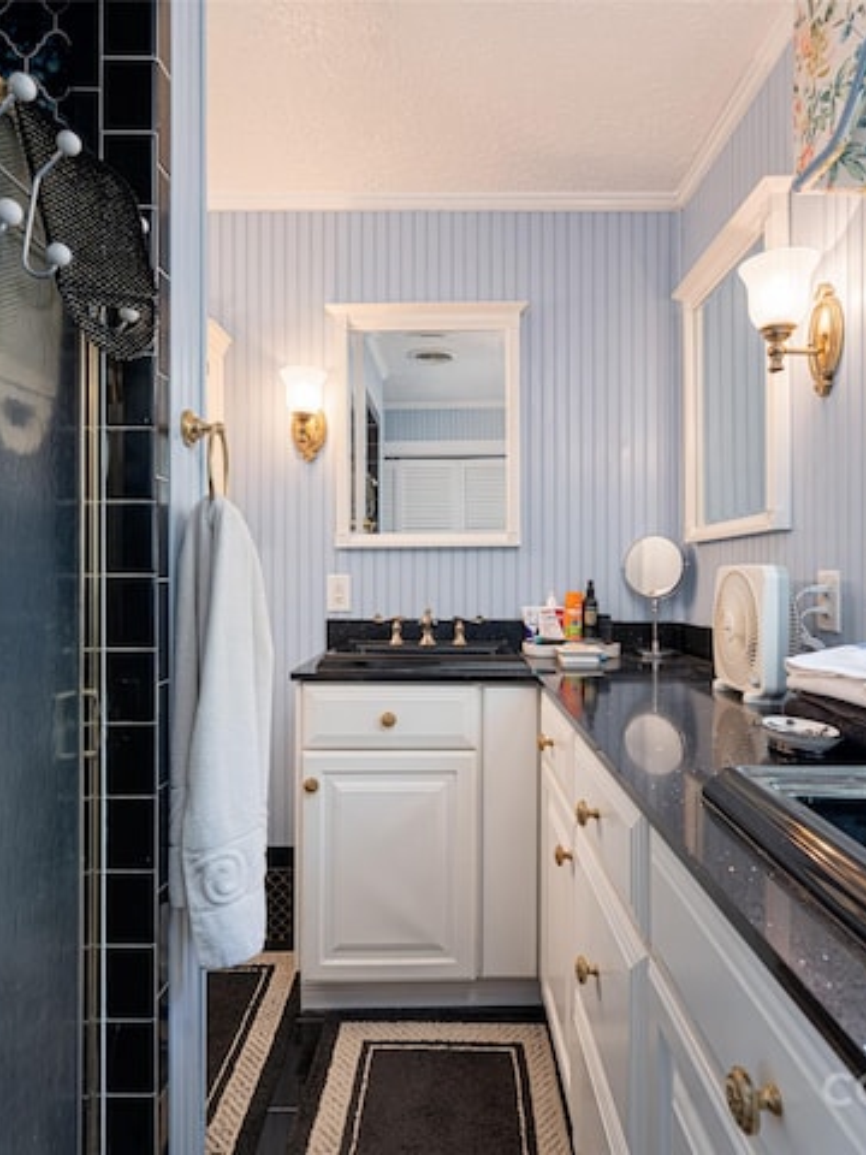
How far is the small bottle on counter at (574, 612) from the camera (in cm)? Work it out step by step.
Edges: (573, 590), (573, 641)
Physical span ≈ 17.7 cm
Span in pixels = 641 - 590 = 51 px
Focal length ≈ 720 px
Distance from the camera = focal length · physical span / span in pixels = 720 · 17.7 / 51 = 249.9 cm
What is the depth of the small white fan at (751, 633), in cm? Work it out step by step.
Edges: (751, 564), (751, 701)
Physical span ≈ 29.2 cm
Span in pixels = 701 - 564 = 137 px
Distance from the camera = focal length · physical span / span in pixels = 720 · 29.2 / 137 = 153.5 cm
